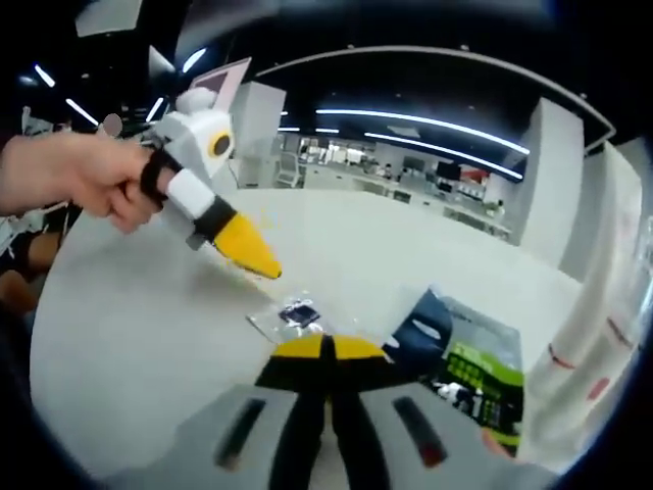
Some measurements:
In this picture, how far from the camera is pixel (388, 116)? Its depth is about 14.7 feet.
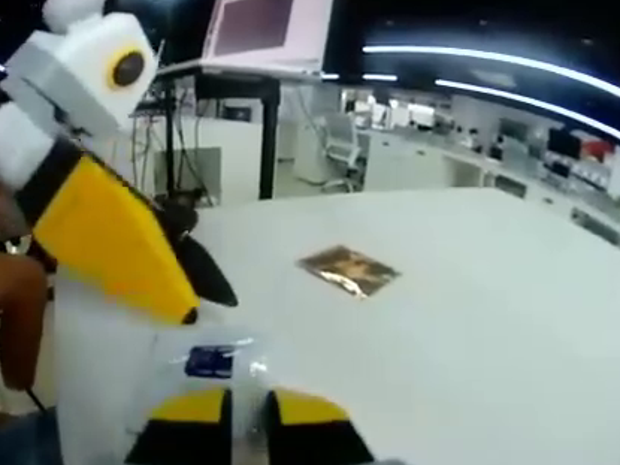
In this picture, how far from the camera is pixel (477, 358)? Its depth is about 0.5 feet.
